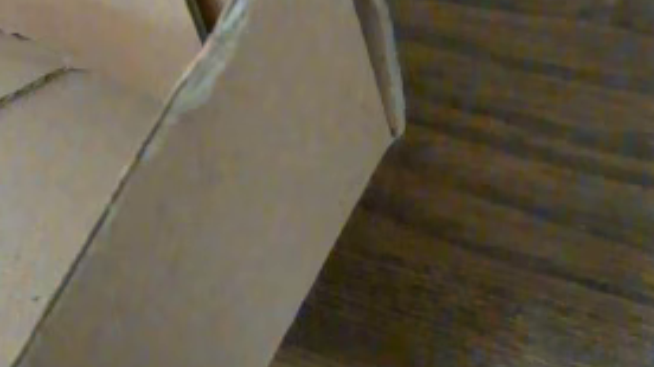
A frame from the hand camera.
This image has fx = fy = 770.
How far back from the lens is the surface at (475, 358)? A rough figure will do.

11 centimeters.

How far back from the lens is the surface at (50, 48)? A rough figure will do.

12 centimeters.

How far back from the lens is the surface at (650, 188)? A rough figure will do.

9 centimeters.

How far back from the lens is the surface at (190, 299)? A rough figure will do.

8 centimeters.

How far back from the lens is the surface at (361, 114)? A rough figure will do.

10 centimeters.

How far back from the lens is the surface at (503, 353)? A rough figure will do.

11 centimeters.

